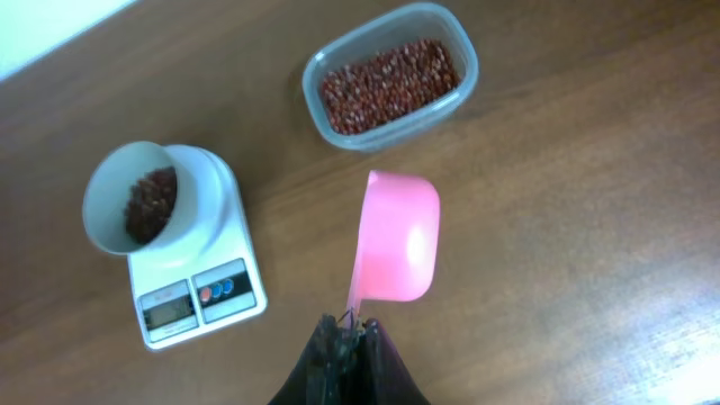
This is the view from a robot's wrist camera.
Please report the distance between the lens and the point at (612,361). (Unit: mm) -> 314
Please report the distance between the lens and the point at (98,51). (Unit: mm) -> 566
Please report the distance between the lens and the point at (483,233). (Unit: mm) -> 364
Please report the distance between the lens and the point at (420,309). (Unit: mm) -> 363
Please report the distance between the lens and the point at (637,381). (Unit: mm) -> 307
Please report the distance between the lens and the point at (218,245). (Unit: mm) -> 408
